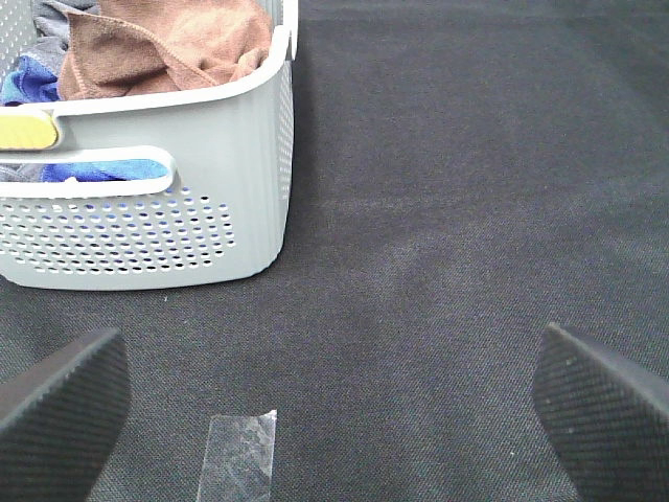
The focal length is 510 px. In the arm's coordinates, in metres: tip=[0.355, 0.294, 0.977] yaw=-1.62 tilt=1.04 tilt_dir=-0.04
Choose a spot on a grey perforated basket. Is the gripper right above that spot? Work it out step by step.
Grey perforated basket: pixel (210, 209)
Where the gripper would land: below the image
Error right in the image ≈ -0.080 m
Error up in the image ≈ 0.176 m
Image right, in the arm's axes = (cos(yaw), sin(yaw)) = (cos(-1.62), sin(-1.62)) = (-0.049, -0.999)
Image up, in the arm's axes = (-sin(yaw), cos(yaw)) = (0.999, -0.049)
Move = error right × image right + error up × image up = -0.080 × (-0.049, -0.999) + 0.176 × (0.999, -0.049) = (0.180, 0.071) m
Target = tip + move = (0.355, 0.294) + (0.180, 0.071) = (0.535, 0.365) m
Length of the move = √(0.180² + 0.071²) = 0.193 m
Lined up (within 0.02 m)? 0.193 ≥ 0.02, so no
